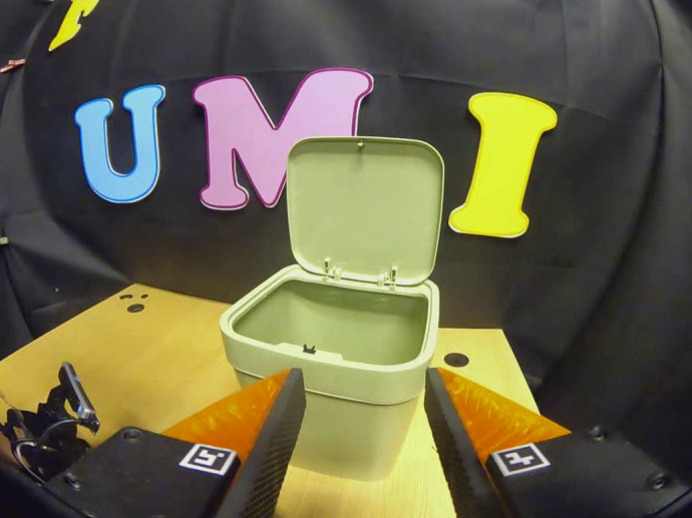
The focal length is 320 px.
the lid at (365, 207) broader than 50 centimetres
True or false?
false
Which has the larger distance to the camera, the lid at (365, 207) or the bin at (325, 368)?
the lid
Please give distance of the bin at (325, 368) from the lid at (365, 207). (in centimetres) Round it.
22 centimetres
